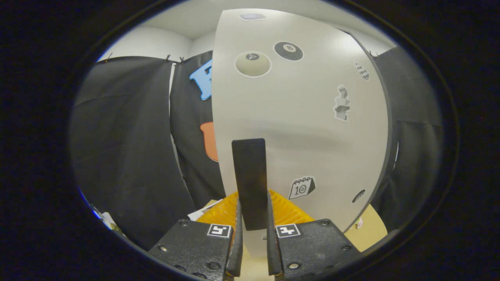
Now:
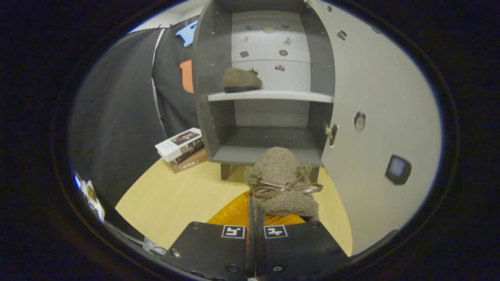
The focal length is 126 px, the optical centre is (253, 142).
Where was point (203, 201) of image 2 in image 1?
hidden
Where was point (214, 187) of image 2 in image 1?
hidden
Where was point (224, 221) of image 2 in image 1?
on the gripper
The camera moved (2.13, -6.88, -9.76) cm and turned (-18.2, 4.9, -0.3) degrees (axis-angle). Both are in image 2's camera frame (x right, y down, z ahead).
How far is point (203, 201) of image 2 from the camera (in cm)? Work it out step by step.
In image 1: hidden, so can't triangulate
Depth by eye ≈ 37.3 cm
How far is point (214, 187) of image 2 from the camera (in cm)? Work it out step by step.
In image 1: hidden, so can't triangulate
Depth by eye ≈ 44.3 cm
